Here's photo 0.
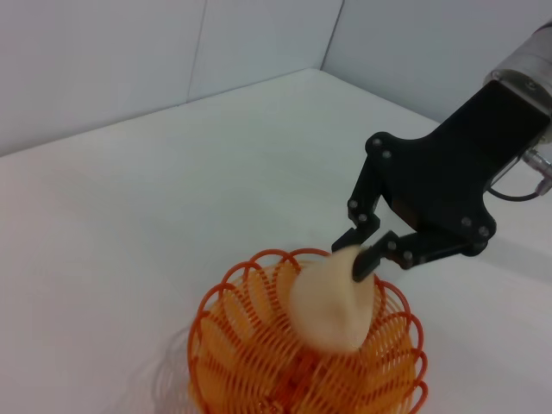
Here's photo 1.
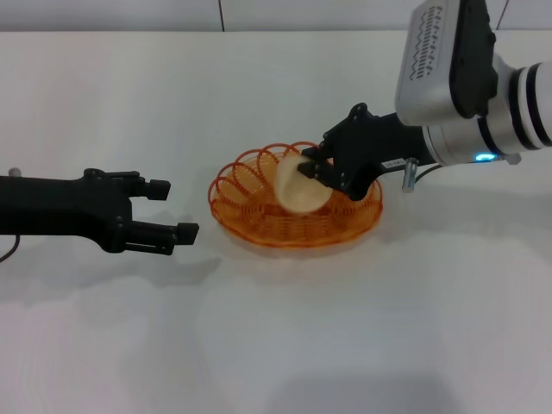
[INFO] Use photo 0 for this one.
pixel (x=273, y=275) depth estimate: 372mm.
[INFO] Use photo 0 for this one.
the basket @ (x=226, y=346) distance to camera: 320mm.
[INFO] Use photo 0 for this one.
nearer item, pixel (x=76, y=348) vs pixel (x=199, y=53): Pixel (x=76, y=348).
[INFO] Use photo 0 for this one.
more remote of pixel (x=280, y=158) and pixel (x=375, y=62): Pixel (x=375, y=62).
